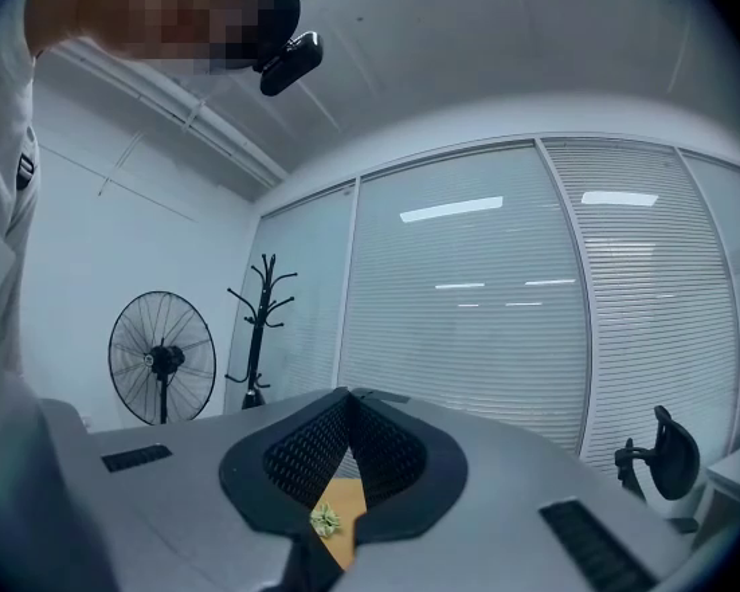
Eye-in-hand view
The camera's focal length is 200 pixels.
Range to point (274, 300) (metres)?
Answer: 1.25 m
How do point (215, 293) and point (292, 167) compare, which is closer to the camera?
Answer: point (215, 293)
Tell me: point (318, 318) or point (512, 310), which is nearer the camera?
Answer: point (512, 310)
